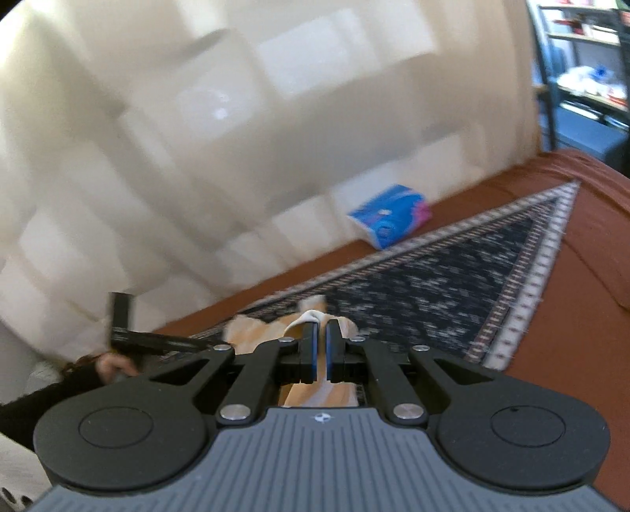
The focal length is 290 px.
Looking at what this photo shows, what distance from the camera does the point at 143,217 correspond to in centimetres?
54.2

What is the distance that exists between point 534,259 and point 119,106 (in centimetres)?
75.3

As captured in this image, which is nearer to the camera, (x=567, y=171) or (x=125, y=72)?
(x=125, y=72)

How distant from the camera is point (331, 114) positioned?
1.581 feet

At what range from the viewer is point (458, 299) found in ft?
1.290

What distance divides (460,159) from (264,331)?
1.720ft

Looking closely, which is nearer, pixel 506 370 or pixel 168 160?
pixel 506 370

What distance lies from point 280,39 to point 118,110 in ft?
1.050

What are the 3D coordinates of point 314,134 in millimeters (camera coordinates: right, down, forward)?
(-11, -219, 504)

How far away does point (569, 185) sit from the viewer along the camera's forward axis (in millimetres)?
419

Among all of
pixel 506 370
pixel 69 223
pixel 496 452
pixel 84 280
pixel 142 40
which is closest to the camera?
pixel 496 452

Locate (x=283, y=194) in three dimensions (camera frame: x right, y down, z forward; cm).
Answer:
(-7.2, -11.9, 56.7)

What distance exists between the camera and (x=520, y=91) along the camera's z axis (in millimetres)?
415

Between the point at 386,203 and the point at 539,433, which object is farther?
the point at 386,203

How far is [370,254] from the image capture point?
564 mm

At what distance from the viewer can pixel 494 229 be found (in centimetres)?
45.1

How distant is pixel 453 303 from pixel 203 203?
0.483 meters

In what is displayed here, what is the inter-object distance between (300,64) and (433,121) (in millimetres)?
271

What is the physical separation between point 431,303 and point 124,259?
0.658 meters

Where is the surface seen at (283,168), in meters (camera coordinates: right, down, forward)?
(-0.070, -0.163, 0.535)

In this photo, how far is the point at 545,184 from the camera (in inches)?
18.06

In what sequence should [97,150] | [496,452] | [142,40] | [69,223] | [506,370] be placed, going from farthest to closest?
1. [69,223]
2. [97,150]
3. [142,40]
4. [506,370]
5. [496,452]

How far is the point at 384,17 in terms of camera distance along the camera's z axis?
36.9cm
